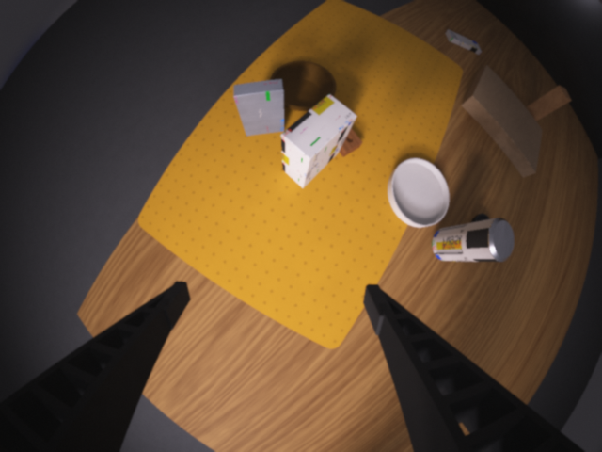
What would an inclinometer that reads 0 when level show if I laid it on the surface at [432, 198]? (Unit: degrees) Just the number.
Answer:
0
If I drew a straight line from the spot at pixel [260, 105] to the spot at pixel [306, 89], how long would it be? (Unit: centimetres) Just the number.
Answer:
12.6
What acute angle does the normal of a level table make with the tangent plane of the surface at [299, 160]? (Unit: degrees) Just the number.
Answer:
0
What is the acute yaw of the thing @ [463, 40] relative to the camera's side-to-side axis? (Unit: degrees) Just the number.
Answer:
3
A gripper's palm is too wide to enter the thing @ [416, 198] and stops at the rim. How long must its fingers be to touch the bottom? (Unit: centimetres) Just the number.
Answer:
1.5
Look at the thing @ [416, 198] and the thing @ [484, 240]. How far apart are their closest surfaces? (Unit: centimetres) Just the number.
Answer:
1.4
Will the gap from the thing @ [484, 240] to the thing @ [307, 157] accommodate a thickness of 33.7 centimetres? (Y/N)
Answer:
N
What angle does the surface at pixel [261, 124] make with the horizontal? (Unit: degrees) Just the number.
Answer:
90
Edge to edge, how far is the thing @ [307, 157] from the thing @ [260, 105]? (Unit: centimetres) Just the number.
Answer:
4.3
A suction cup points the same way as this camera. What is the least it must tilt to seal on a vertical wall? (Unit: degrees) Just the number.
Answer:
83
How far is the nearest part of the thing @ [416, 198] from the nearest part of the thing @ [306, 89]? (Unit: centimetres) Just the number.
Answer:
14.3
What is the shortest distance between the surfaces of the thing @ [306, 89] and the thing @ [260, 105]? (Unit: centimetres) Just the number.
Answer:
1.0
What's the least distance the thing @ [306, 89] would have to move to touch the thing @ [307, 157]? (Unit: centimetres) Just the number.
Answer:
3.3
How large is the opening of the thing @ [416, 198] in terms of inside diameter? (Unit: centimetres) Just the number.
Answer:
10.4
